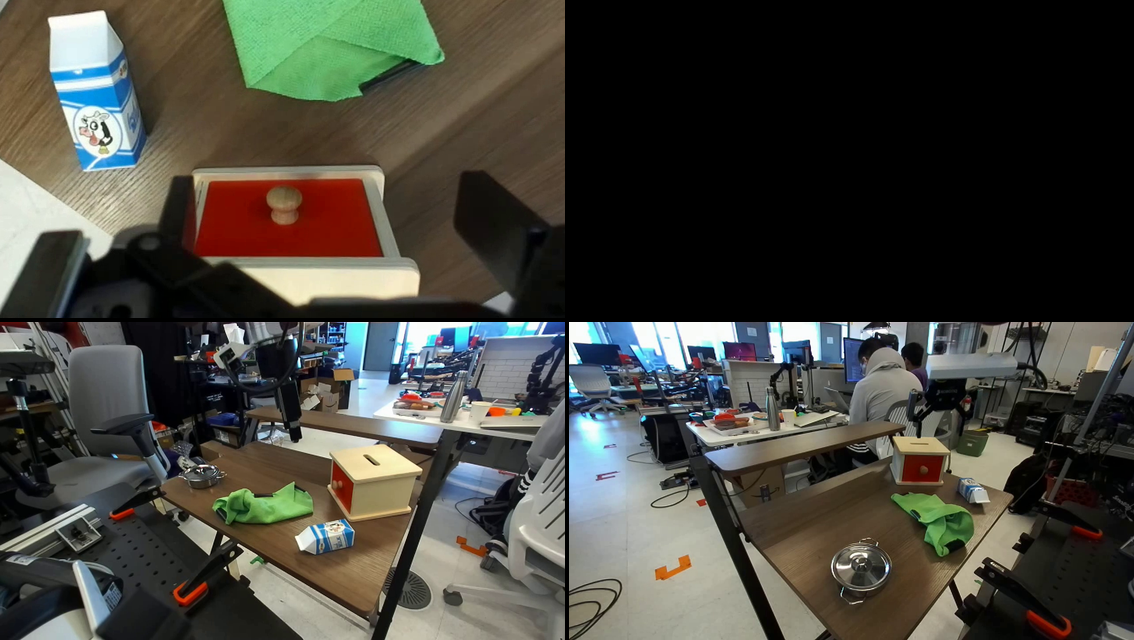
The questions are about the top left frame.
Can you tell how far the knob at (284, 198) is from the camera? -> 31.9 cm
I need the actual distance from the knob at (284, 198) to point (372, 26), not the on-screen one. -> 12.4 cm
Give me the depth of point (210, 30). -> 32.2 cm
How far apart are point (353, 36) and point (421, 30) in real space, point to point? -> 4.2 cm
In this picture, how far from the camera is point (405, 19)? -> 30.4 cm
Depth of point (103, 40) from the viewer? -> 29.6 cm
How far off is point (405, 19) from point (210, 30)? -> 12.6 cm
